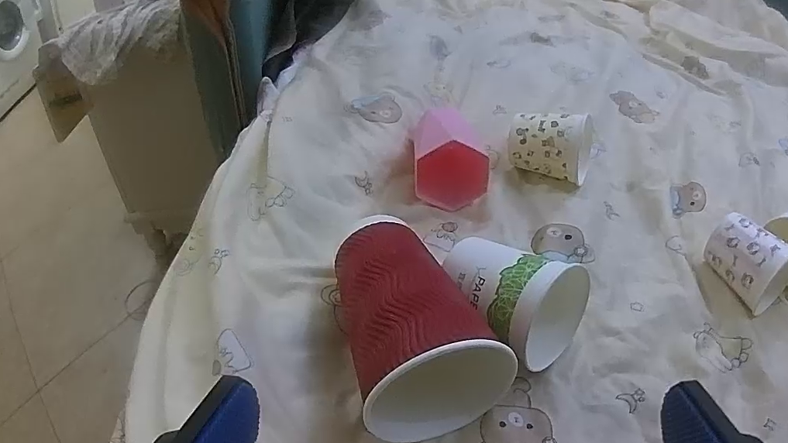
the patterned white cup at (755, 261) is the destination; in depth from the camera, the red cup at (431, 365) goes farther
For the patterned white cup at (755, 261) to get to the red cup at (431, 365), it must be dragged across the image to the left.
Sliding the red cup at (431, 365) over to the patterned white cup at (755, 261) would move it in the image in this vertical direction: up.
